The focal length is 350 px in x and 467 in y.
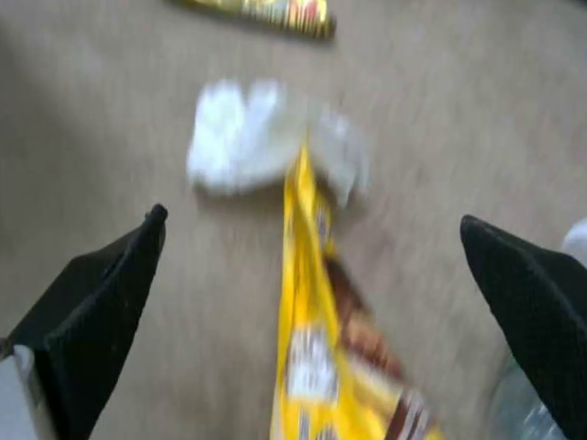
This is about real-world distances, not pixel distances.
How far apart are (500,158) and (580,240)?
0.085 metres

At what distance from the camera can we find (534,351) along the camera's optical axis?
88 mm

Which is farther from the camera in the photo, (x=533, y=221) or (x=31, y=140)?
(x=533, y=221)

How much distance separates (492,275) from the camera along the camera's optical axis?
0.344 feet

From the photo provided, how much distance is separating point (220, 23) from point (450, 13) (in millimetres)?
310

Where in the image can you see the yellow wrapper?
(325, 346)

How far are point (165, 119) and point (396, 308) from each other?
17.5cm

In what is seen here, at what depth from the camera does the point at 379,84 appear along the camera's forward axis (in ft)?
1.047

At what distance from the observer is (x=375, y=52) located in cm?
35.1

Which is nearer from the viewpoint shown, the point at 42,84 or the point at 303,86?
the point at 42,84

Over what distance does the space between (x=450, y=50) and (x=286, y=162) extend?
288 millimetres

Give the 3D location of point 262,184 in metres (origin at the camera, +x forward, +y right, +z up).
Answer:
(0.218, -0.020, 0.016)

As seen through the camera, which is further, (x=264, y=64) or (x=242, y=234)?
(x=264, y=64)

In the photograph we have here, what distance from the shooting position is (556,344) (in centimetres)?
8.1

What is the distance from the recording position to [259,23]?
13.26 inches

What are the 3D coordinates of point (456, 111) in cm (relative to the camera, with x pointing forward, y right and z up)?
(32.1, 15.0, 7.5)

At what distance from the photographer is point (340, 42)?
1.142ft

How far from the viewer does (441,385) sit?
0.173 metres
